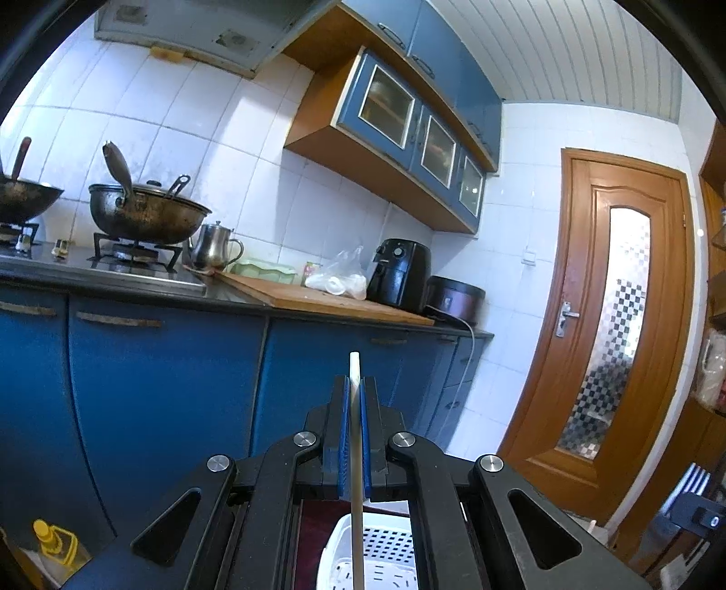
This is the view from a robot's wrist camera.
How far apart are the spot at (x=357, y=259) and the spot at (x=255, y=542) in real space, point to point? A rough figure will do. Write numbers in words. -> one thousand twenty-eight millimetres
Of the two, the spot at (x=129, y=345) and the spot at (x=255, y=542), which one is farther back? -> the spot at (x=129, y=345)
From where this photo was taken, how far away is the spot at (x=522, y=199)? A rough figure will do. Write numbers in words. -> one thousand two hundred ninety-five millimetres
Compared with the spot at (x=158, y=437), is the spot at (x=411, y=400) farther from the camera? -> yep
Say the depth of the spot at (x=585, y=333). A rough figure will do. Write numbers in words. -> one thousand twenty-two millimetres
Compute the depth of the spot at (x=357, y=259) in camera coordinates. A rough figure will do. Write numbers in words. -> one thousand forty-one millimetres
